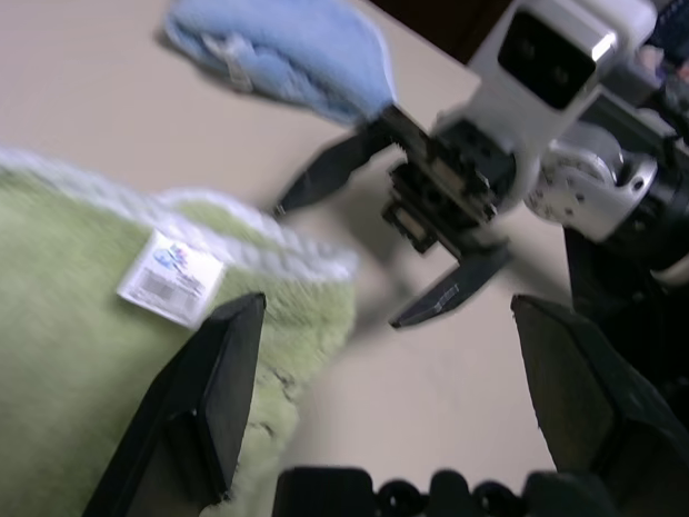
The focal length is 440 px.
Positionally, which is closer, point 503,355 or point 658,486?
point 658,486

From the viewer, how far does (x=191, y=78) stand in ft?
0.979

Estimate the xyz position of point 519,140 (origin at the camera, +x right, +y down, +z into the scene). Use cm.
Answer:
(9.1, -6.1, 22.5)

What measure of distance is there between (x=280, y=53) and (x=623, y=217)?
0.251m

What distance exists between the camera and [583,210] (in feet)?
0.886

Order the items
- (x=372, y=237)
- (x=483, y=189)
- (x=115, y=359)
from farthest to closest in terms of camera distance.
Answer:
(x=372, y=237) > (x=483, y=189) > (x=115, y=359)

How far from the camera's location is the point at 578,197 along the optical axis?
269 mm

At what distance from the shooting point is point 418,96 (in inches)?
16.79

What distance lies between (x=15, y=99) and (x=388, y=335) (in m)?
0.234

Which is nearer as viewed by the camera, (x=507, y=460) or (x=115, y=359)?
(x=115, y=359)

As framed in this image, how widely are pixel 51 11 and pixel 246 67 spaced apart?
12.1 cm

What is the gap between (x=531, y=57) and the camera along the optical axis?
185mm

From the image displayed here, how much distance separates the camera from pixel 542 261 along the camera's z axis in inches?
14.72

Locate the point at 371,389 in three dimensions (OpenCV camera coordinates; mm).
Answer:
(14, 68, 227)

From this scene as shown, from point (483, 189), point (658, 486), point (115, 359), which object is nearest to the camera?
point (658, 486)

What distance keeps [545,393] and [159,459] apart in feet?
0.267

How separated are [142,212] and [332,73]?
223 mm

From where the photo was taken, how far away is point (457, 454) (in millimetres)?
227

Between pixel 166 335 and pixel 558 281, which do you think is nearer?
pixel 166 335

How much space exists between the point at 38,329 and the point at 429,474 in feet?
0.587

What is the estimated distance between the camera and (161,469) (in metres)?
0.065

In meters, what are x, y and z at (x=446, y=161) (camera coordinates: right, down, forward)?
(0.050, -0.048, 0.215)

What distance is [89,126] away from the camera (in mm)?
237
